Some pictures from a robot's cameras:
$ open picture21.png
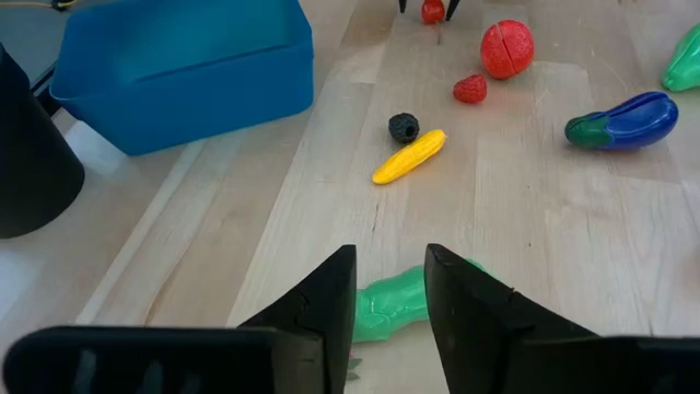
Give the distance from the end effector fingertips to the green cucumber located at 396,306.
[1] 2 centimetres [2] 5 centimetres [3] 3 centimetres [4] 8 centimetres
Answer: [4] 8 centimetres
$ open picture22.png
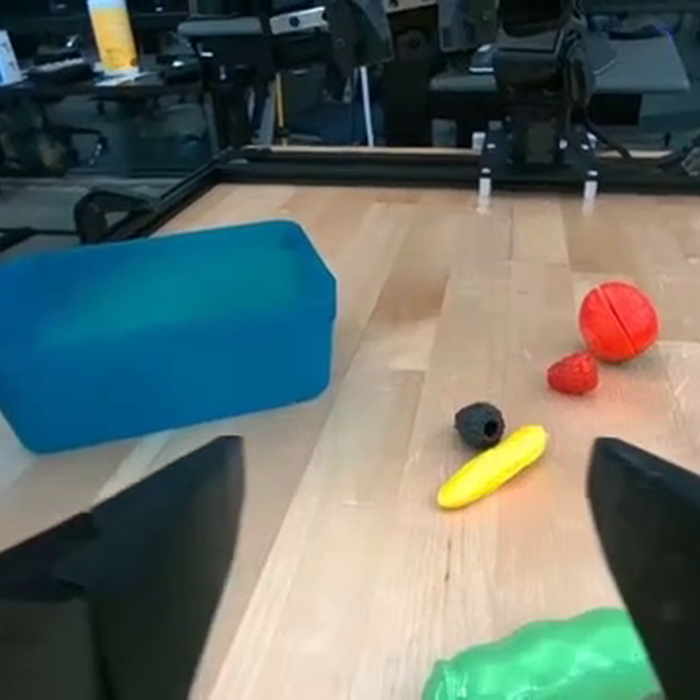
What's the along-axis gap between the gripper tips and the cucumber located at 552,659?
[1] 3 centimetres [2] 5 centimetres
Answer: [2] 5 centimetres
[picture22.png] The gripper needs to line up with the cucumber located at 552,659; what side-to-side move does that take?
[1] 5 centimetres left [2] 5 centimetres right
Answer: [2] 5 centimetres right
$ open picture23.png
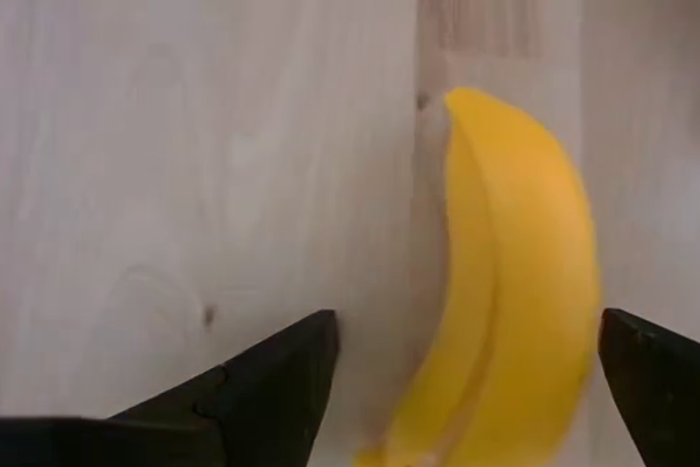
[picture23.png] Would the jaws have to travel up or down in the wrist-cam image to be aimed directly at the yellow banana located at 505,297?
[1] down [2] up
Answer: [2] up
